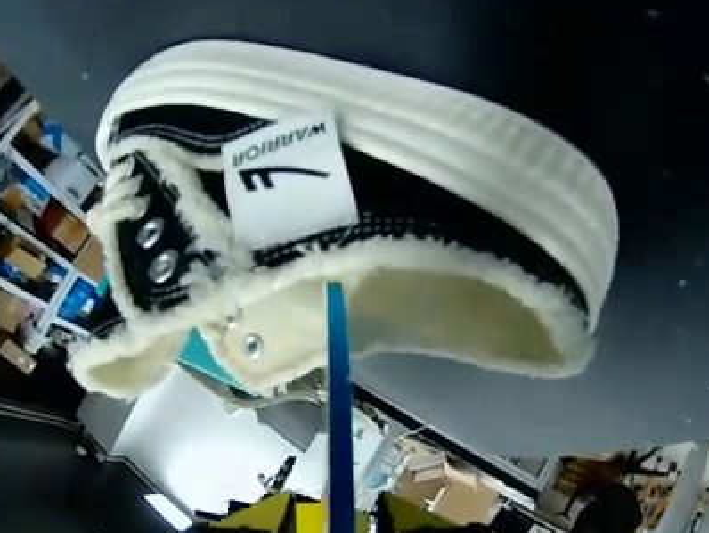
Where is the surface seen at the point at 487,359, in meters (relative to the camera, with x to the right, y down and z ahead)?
(0.047, 0.031, 0.123)

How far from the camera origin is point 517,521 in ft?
7.57

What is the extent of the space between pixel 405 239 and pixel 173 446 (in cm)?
430.3

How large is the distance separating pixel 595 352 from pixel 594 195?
0.11 m

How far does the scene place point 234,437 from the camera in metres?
3.36

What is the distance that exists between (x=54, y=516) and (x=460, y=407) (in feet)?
13.96

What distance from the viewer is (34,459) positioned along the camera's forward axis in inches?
94.24

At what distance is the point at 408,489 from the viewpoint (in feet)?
5.09

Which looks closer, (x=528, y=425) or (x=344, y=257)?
(x=344, y=257)

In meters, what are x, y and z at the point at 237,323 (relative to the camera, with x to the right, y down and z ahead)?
(-0.054, 0.025, 0.166)

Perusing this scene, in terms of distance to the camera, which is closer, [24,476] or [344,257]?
[344,257]

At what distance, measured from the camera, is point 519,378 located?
247 mm

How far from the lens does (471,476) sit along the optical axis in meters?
1.28

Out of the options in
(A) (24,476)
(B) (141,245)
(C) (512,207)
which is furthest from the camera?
(A) (24,476)

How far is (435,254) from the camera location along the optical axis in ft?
0.28

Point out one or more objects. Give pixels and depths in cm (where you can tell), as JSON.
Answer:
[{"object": "shoe", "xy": [380, 180], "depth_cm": 9.6}, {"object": "insole", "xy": [335, 432]}]

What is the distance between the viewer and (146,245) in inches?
4.28
